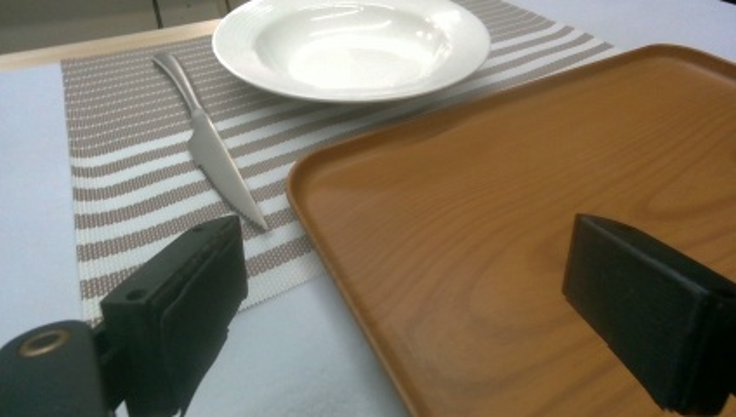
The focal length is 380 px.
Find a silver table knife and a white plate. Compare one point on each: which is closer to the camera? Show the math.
Silver table knife: at (207, 152), depth ≈ 24.0 cm
White plate: at (346, 51), depth ≈ 32.7 cm
Compare the depths: 24.0 < 32.7
Answer: silver table knife
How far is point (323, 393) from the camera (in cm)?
14.6
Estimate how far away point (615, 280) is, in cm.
7.8
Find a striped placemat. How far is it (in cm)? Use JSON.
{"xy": [146, 195], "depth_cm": 21.4}
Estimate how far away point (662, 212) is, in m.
0.209
